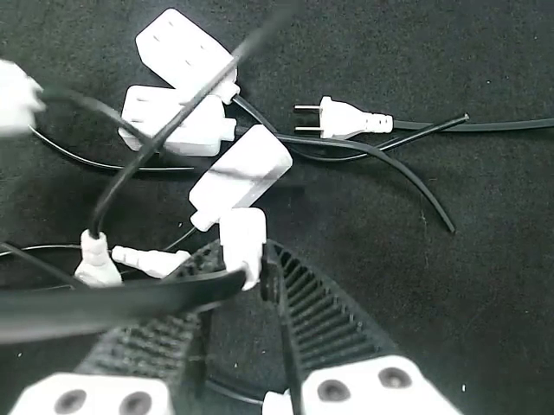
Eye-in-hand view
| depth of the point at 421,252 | 19 centimetres |
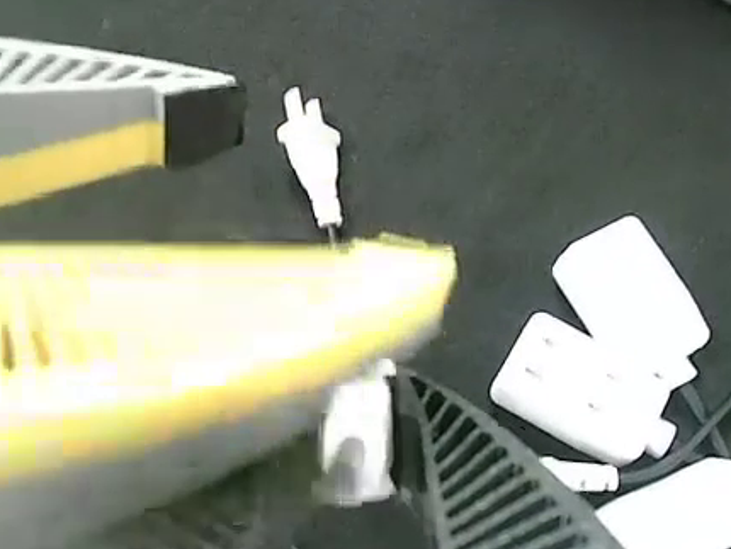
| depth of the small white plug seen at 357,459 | 12 centimetres |
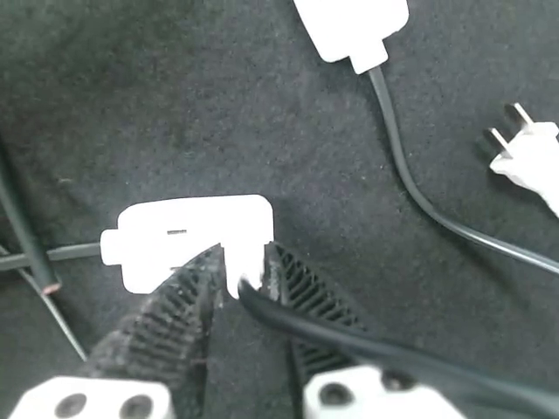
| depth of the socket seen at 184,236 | 13 centimetres |
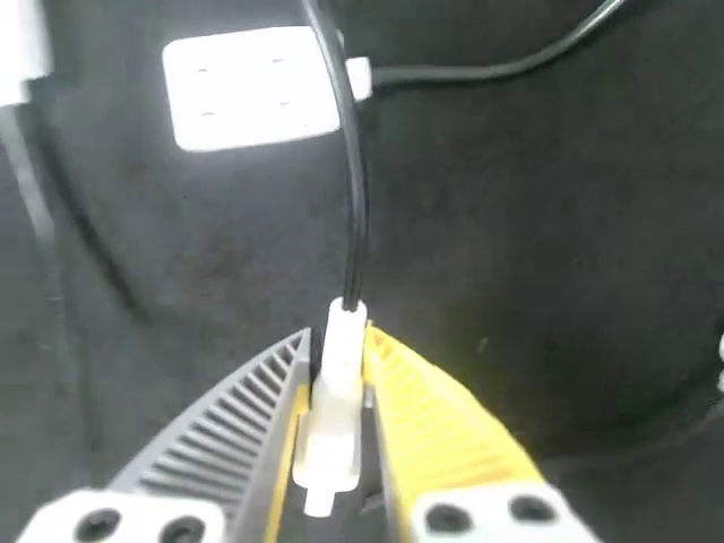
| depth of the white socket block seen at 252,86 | 15 centimetres |
